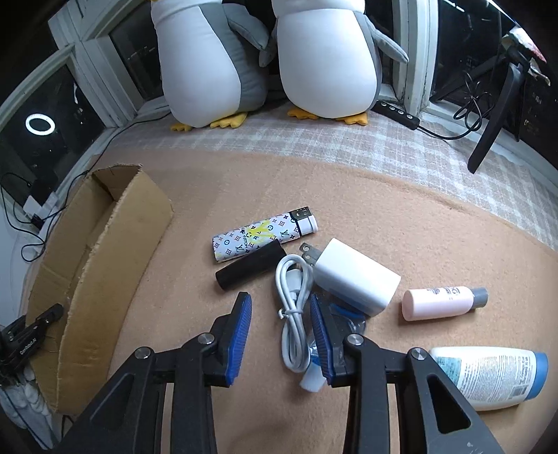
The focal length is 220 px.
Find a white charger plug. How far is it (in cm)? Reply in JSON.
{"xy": [344, 271], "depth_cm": 11.1}
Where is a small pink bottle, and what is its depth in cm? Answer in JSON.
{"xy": [444, 301], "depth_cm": 10.3}
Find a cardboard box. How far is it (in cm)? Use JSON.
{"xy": [101, 244], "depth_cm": 12.0}
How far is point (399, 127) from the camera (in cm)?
21.6
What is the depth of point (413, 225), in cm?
15.2
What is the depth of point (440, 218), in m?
0.149
